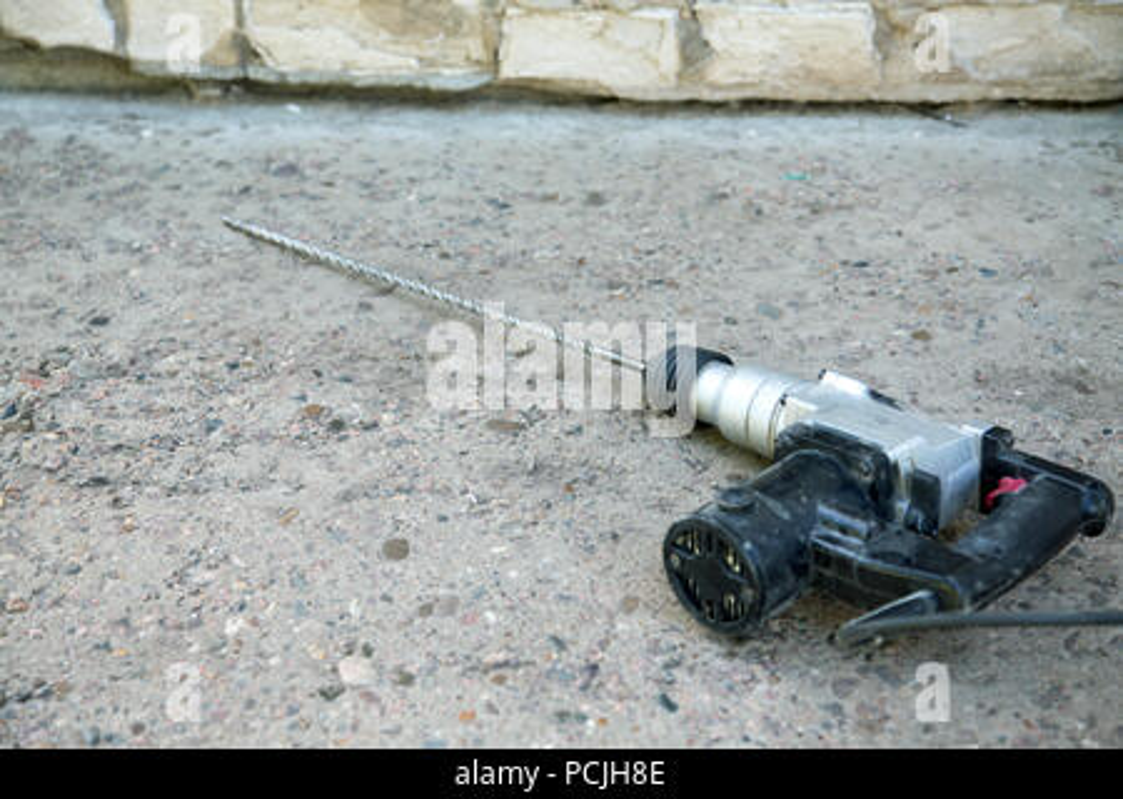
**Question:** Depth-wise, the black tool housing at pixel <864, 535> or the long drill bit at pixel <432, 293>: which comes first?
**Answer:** The black tool housing

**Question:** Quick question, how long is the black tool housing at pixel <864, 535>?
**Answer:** 0.28m

